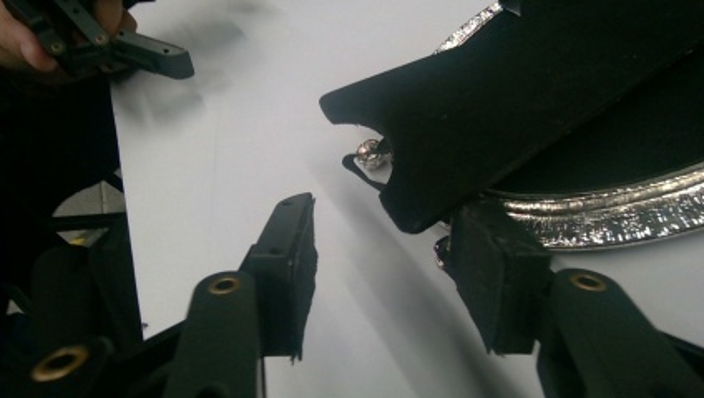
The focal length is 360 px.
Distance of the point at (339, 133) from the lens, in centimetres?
about 17.2 centimetres
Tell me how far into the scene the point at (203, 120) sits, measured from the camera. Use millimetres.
about 225 millimetres
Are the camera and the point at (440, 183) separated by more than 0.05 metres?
yep
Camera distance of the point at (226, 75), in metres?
about 0.245 metres
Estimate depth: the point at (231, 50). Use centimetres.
about 26.1 centimetres
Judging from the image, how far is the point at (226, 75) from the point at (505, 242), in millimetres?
about 229 millimetres
